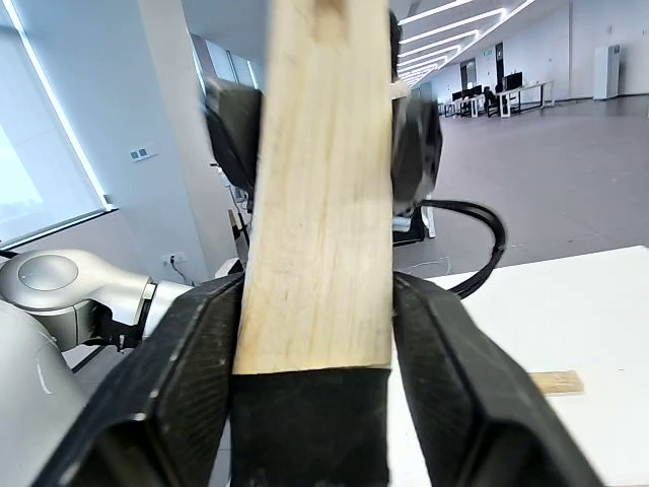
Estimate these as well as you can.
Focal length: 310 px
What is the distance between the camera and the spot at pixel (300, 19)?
Close to 0.106 m.
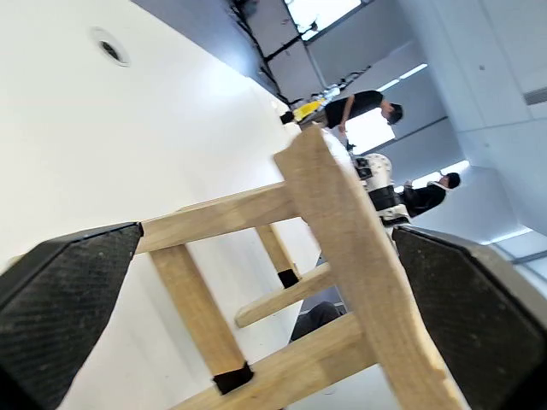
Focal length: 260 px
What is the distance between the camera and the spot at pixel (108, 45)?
Close to 0.360 m.
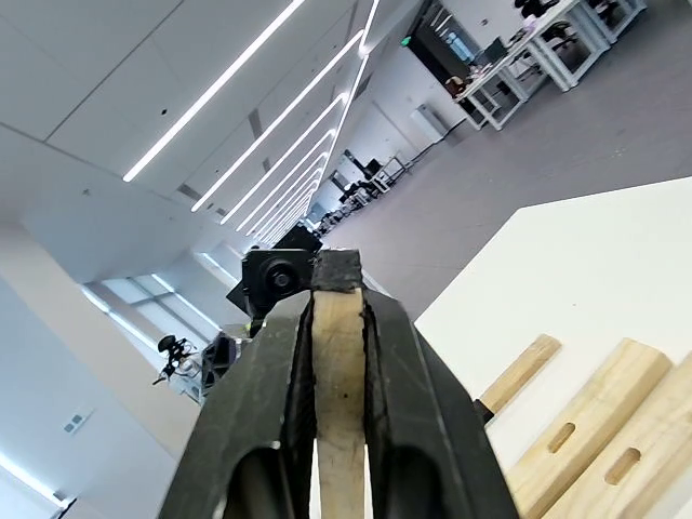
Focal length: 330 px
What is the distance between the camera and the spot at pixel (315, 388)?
Close to 0.080 m.
